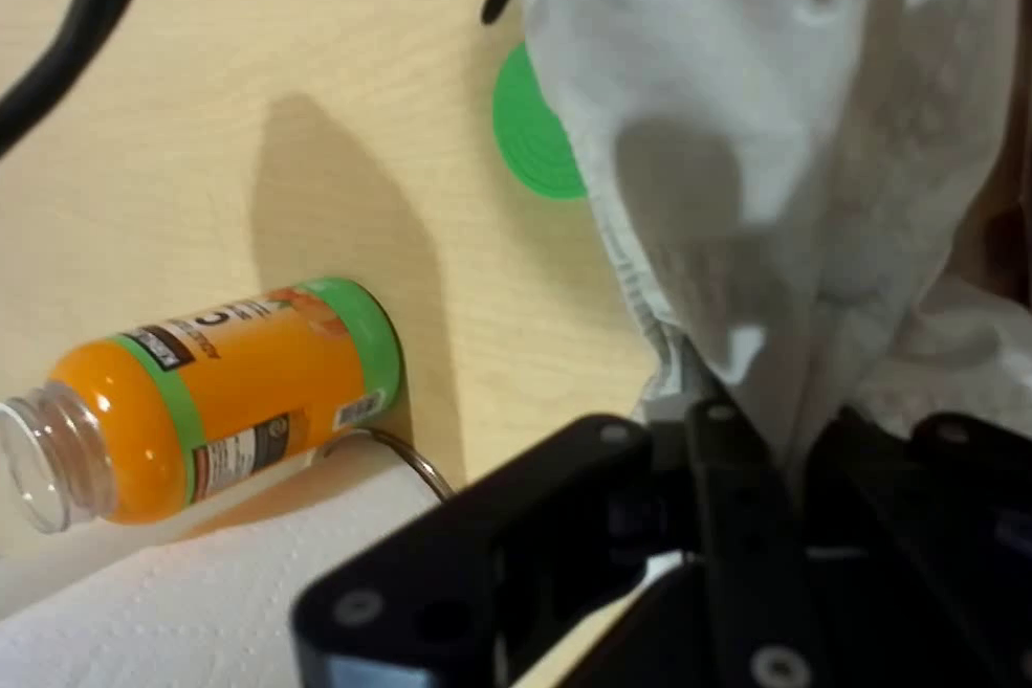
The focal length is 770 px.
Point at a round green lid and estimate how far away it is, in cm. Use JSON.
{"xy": [529, 131], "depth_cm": 33.1}
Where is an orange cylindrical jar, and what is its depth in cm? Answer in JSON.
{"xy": [194, 398], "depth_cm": 34.7}
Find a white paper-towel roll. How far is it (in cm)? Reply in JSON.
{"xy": [175, 618], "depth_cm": 33.4}
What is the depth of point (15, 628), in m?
0.314
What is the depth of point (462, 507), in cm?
10.4
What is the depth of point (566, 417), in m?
0.389
